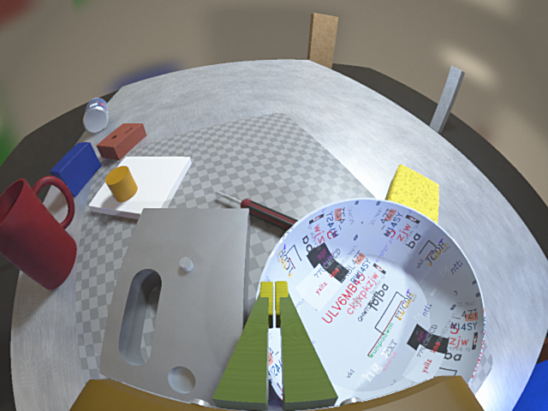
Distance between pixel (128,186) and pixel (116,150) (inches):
5
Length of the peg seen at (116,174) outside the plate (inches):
1
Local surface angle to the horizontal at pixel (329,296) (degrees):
0
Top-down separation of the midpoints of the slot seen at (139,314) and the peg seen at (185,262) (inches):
2
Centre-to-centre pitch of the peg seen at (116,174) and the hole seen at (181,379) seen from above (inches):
9
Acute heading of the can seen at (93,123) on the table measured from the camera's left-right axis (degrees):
50
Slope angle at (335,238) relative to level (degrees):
44
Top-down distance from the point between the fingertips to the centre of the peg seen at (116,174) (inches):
9
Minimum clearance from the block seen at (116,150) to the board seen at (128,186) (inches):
1
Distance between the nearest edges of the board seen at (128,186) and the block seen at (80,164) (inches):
2
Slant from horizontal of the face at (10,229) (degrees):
90
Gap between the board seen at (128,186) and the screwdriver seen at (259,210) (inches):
2
